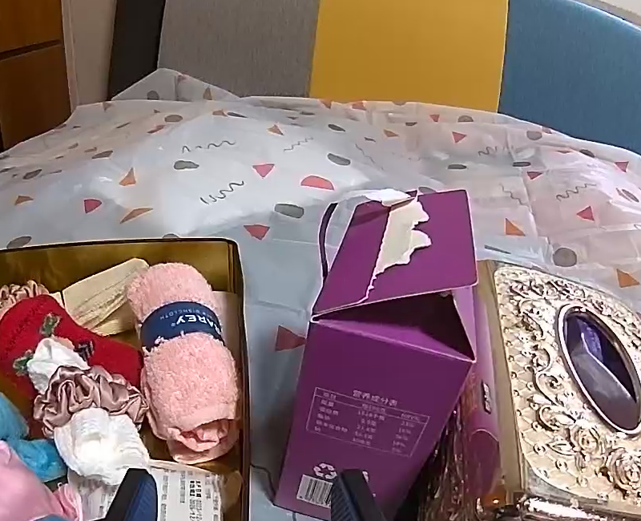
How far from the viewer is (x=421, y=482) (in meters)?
0.209

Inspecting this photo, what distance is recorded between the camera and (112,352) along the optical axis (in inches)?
10.11

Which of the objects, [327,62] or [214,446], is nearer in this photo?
[214,446]

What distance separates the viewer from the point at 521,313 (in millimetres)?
216

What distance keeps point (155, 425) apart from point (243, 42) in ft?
3.189

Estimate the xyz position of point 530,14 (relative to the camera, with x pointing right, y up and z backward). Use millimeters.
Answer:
(444, 519, -862)

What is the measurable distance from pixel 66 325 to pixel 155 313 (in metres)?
0.059

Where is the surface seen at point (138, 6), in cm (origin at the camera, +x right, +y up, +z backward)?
(-43.1, 68.0, -109.4)

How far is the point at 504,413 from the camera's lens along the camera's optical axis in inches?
6.46

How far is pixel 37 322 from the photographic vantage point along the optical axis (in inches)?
9.50

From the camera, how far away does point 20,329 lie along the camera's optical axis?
23.1 cm

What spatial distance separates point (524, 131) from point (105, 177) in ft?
2.225

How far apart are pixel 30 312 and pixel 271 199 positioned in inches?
13.02

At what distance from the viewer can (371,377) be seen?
0.561 feet

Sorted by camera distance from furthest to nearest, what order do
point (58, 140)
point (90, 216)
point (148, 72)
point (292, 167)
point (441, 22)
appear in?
1. point (148, 72)
2. point (441, 22)
3. point (58, 140)
4. point (292, 167)
5. point (90, 216)

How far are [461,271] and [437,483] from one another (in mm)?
91

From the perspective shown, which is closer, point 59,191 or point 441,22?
point 59,191

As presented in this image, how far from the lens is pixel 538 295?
0.763ft

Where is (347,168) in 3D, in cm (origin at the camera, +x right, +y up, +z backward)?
(3.6, 11.9, -63.0)

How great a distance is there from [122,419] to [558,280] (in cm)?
23.6

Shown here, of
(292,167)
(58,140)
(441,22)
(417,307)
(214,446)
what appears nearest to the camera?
(417,307)

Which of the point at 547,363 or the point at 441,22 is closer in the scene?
the point at 547,363

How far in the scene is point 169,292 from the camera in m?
0.269
